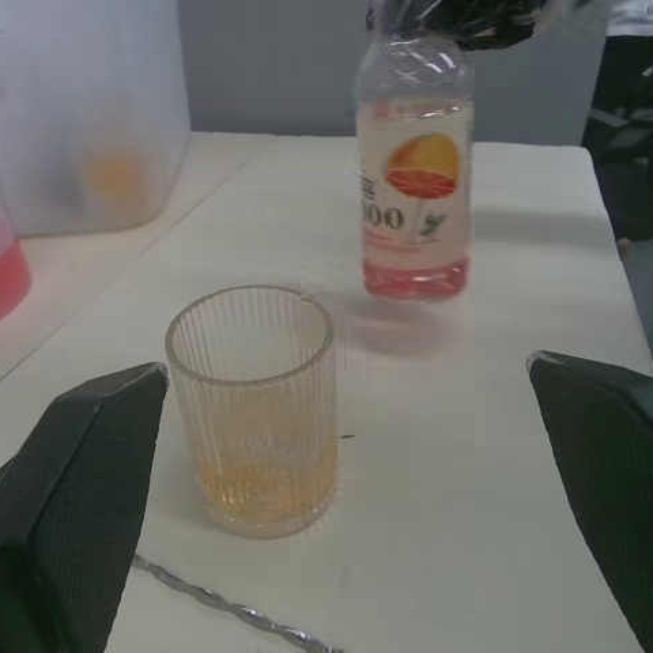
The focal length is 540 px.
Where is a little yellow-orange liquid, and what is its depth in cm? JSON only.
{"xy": [267, 482], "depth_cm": 21.8}
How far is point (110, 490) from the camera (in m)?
0.07
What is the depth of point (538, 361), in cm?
9.8
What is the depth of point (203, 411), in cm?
20.1
